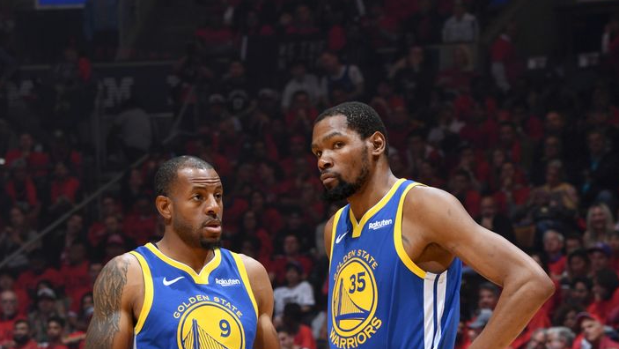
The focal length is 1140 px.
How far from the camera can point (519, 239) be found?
1174cm

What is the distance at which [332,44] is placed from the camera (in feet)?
53.2

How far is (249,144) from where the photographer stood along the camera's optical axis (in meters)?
14.9

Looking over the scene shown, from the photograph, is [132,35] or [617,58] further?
[132,35]

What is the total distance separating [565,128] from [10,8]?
31.0 ft

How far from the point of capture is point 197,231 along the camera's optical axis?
15.4ft

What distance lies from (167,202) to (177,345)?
0.63 meters

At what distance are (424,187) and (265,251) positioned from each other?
8871 millimetres

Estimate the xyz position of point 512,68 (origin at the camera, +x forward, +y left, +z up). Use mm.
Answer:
(15753, -2792, 1463)

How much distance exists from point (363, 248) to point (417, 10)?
12.7m

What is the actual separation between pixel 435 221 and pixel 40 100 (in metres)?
12.8

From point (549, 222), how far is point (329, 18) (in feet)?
20.0

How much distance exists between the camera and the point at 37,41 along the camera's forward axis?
18088mm

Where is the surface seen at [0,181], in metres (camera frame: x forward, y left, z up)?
(15.07, 4.06, -0.09)

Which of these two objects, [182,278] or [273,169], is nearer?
[182,278]

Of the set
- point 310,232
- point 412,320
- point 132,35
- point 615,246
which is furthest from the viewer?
point 132,35

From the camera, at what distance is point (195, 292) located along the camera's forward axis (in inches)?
183

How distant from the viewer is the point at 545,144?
1295 cm

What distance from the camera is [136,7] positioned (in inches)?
729

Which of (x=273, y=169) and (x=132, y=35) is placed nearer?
(x=273, y=169)

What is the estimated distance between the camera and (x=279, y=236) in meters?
13.1

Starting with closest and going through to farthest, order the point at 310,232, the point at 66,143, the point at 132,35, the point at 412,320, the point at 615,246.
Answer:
1. the point at 412,320
2. the point at 615,246
3. the point at 310,232
4. the point at 66,143
5. the point at 132,35

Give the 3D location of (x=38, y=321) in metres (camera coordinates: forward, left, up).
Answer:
(12.50, 2.95, -1.60)
